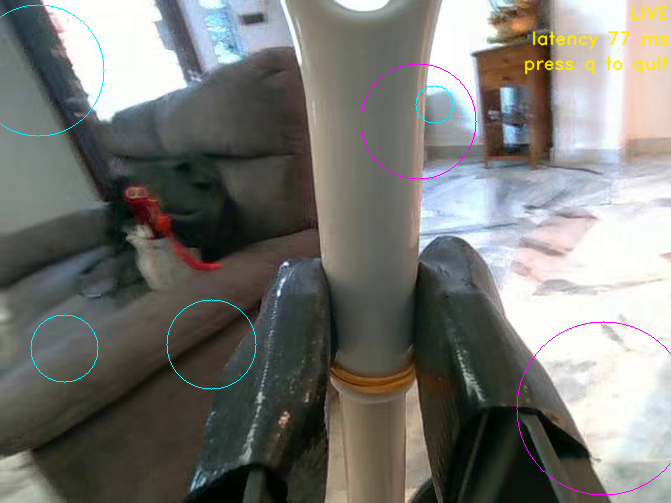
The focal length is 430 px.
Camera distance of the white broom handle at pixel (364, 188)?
3 inches
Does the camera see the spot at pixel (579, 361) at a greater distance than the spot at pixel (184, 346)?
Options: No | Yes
Yes
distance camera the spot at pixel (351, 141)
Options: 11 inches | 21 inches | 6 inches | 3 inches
3 inches
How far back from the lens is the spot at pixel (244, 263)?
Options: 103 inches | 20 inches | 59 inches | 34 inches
34 inches
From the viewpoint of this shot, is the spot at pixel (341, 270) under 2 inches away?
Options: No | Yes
No
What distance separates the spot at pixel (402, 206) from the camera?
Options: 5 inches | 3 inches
3 inches
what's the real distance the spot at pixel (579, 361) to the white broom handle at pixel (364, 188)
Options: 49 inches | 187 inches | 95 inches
49 inches
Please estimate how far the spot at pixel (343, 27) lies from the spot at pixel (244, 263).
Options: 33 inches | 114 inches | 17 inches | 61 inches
33 inches
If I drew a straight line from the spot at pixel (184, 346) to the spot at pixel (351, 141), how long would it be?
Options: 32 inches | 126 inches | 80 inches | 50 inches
32 inches
